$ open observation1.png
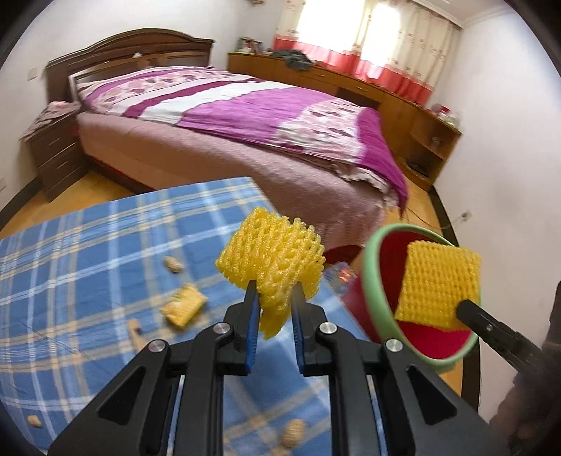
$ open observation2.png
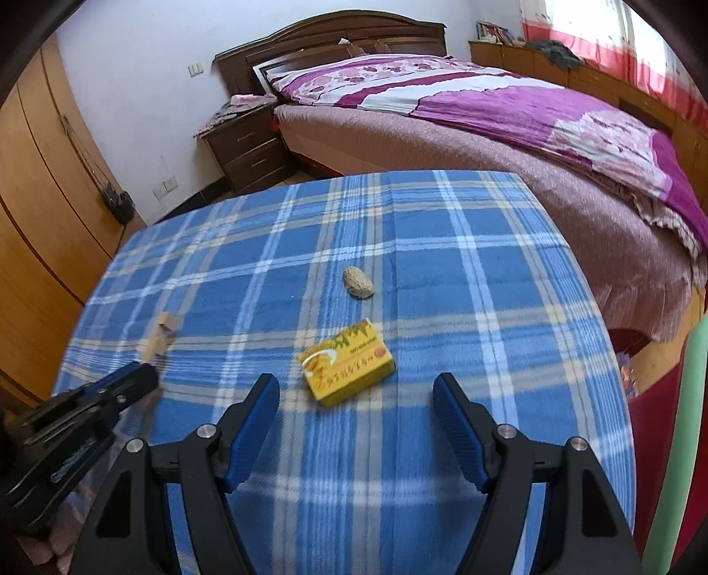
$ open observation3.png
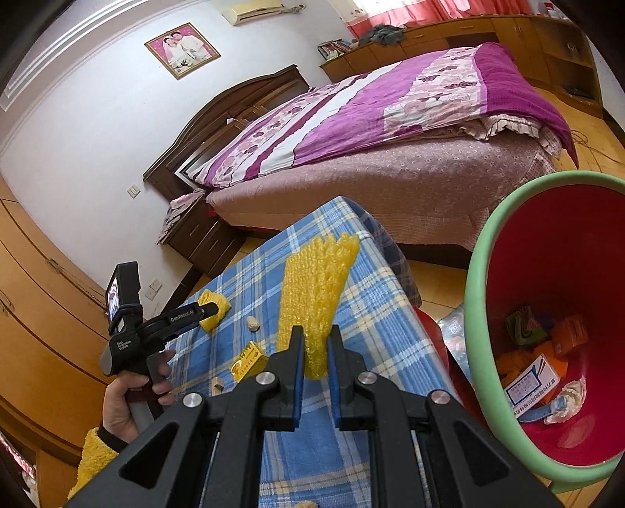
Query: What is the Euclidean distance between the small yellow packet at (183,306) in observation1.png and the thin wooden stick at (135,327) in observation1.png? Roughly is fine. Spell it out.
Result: fifty-seven millimetres
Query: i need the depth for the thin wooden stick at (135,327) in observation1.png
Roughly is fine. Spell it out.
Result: one hundred fifty-eight millimetres
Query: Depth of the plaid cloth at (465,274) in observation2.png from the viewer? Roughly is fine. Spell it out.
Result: one hundred sixty-three millimetres
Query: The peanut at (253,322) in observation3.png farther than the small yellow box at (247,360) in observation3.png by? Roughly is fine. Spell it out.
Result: forty-eight millimetres
